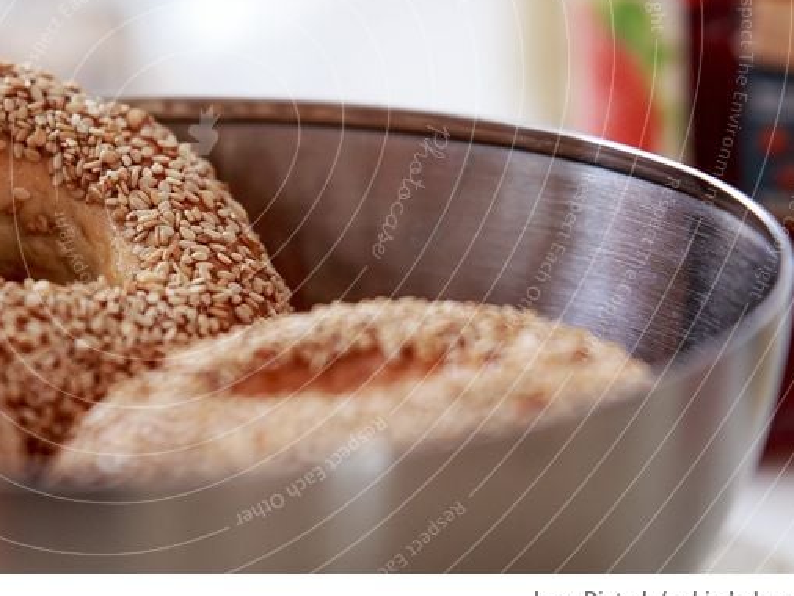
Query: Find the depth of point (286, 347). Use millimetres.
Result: 384
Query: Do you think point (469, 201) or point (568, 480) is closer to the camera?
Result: point (568, 480)
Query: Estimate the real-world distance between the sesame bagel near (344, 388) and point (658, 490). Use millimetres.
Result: 57
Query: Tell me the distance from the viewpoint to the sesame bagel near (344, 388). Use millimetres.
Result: 370
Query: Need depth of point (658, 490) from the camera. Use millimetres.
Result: 342
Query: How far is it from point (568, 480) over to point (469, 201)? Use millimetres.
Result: 107
